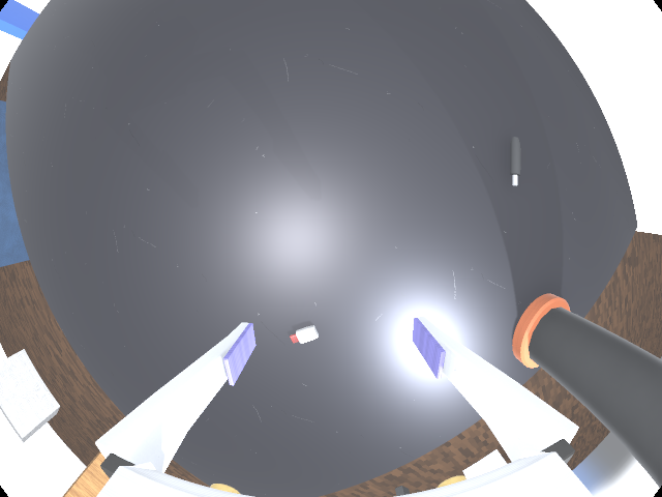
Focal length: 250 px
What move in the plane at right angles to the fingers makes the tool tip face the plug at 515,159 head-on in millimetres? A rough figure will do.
175 millimeters to the right / 119 millimeters up
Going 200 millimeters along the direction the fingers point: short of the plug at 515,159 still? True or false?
False
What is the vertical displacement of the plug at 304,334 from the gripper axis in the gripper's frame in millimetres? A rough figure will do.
43 millimeters down
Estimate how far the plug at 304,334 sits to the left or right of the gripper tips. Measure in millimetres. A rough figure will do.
24 millimeters to the left
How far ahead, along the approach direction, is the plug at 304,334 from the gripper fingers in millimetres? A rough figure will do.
85 millimeters
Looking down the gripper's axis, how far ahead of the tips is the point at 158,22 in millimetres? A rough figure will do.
86 millimeters
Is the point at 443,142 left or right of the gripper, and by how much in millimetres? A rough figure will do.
98 millimeters to the right
